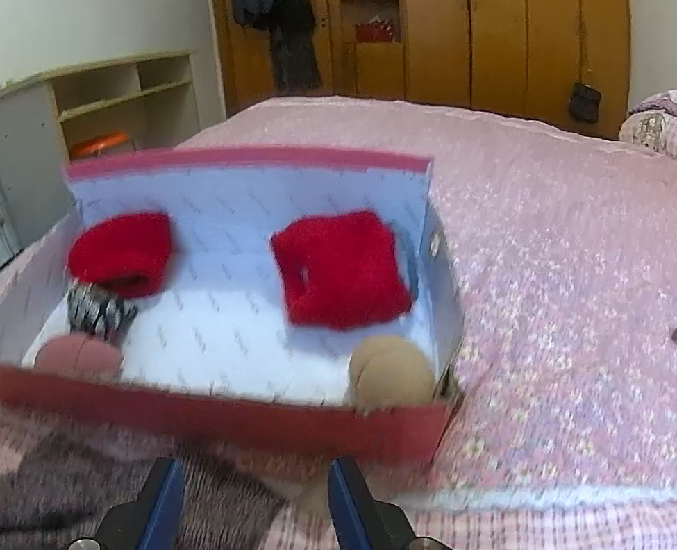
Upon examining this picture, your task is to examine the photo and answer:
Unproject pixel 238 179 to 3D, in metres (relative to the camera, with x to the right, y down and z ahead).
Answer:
(-0.068, -0.069, 0.295)

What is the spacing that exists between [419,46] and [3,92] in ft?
7.530

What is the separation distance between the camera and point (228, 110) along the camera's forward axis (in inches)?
135.01

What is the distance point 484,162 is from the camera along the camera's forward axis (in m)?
0.682

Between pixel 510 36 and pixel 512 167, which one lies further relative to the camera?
pixel 510 36

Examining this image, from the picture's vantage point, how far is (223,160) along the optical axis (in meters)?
0.284

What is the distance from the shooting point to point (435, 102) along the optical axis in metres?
2.624

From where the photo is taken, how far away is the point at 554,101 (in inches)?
95.02

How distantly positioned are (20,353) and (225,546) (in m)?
0.206

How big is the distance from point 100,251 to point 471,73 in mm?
2756

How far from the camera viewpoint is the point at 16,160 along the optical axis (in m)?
1.142

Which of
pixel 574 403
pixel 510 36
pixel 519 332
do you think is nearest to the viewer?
pixel 574 403

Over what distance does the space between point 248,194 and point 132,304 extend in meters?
0.114

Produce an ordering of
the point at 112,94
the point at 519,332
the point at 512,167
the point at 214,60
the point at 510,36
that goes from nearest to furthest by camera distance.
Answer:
the point at 519,332, the point at 512,167, the point at 112,94, the point at 510,36, the point at 214,60

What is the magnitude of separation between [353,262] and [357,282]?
12 mm

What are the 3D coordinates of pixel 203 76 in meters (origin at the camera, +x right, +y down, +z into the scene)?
(-0.944, -1.582, 2.973)

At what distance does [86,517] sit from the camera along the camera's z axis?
154mm

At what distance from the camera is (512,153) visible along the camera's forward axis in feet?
2.587

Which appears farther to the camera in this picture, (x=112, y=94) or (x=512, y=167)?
(x=112, y=94)

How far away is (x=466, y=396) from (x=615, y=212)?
51.0 cm

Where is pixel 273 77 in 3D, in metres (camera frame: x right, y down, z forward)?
(-0.451, -1.624, 3.223)

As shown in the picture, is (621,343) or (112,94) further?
(112,94)

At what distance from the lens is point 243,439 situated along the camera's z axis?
0.635 feet
